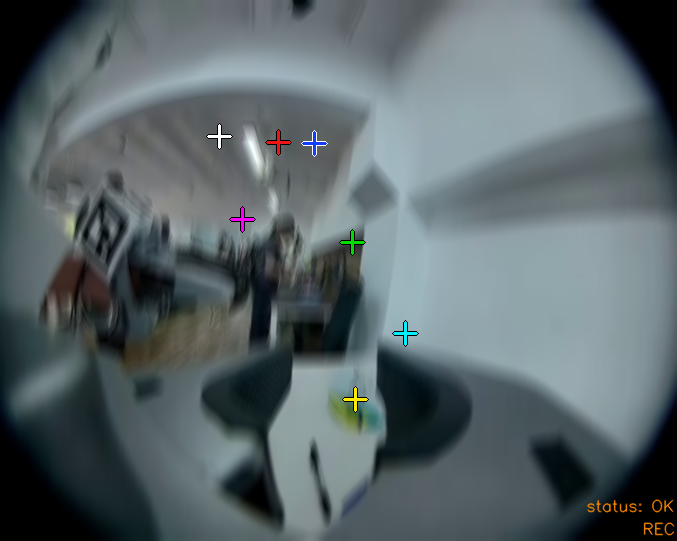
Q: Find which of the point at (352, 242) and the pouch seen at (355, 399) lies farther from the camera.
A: point at (352, 242)
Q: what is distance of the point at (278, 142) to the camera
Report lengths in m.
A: 2.09
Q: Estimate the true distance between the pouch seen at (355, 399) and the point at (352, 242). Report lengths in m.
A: 1.68
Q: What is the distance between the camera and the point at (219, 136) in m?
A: 1.88
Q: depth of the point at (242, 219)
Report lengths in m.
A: 3.66
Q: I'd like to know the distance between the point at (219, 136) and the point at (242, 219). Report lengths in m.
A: 2.09
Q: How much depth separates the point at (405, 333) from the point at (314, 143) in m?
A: 1.39
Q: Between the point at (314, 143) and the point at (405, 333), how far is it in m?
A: 2.76
